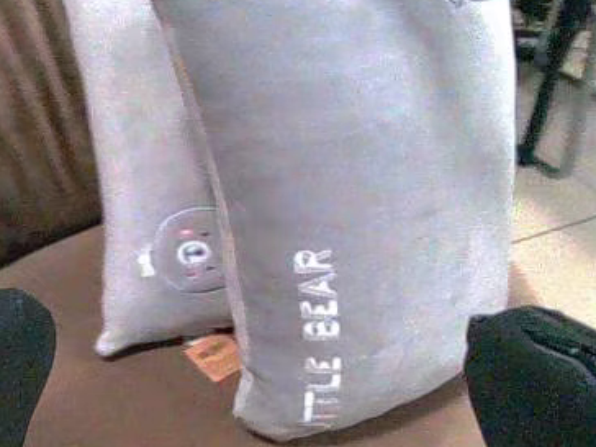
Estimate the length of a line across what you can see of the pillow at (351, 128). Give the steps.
Real size ≈ 20.5 cm
Edges: (212, 159), (513, 94)
Size in pixels = √((513 - 212)² + (159 - 94)²) = 308 px
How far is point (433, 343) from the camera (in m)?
0.485
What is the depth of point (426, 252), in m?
0.451
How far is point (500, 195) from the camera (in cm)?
47.3
